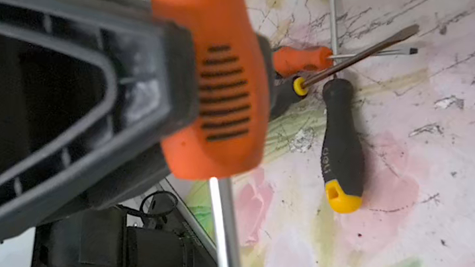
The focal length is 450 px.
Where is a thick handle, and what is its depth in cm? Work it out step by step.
Location: (342, 145)
Edge pixels: (342, 78), (342, 213)
Size in pixels = 213 - 78 = 135 px
Actual size: about 8.9 cm
Depth = focal length * actual size / size in pixels = 450 * 8.9 / 135 = 29.7 cm
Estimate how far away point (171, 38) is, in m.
0.076
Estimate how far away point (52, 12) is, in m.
0.089
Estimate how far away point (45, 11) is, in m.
0.090
